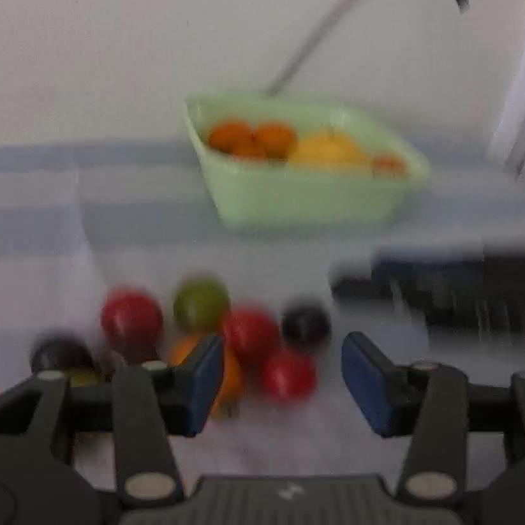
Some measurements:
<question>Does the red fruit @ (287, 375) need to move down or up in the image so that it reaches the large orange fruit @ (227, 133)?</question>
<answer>up</answer>
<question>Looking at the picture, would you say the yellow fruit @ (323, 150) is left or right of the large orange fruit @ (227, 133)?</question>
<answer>right</answer>
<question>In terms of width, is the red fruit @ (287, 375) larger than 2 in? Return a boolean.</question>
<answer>false</answer>
